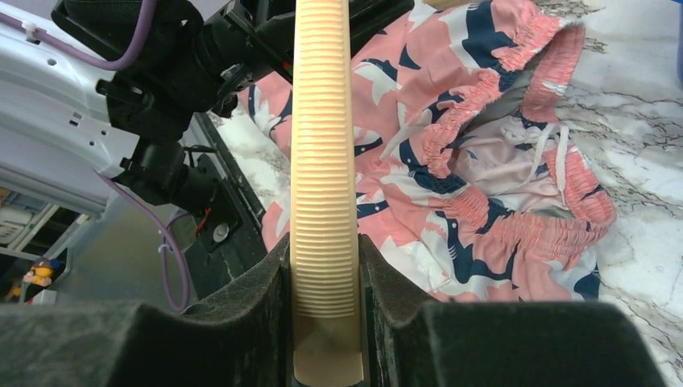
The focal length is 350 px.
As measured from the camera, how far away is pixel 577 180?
11.08 inches

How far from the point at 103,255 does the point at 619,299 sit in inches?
30.86

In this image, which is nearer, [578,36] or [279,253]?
[279,253]

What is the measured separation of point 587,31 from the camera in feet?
1.141

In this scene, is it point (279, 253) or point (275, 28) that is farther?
point (275, 28)

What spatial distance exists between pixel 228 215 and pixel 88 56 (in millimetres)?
278

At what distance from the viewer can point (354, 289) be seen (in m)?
0.103

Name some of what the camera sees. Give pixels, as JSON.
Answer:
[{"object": "hanger", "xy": [324, 121]}]

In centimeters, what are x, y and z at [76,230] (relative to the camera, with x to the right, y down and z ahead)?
(-60.2, 7.9, 77.7)

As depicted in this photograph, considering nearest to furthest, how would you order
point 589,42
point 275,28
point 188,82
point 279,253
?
1. point 279,253
2. point 275,28
3. point 188,82
4. point 589,42

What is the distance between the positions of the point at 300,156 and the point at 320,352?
59mm

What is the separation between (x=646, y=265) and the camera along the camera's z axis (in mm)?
252

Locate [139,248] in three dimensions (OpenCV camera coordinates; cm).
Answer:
(-35.7, 9.2, 60.6)

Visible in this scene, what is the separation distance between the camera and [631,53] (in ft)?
1.040

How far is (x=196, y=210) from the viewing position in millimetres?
535

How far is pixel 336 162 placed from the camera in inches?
4.09

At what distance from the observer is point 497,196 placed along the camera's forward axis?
31.4cm

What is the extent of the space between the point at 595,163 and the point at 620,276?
97 mm
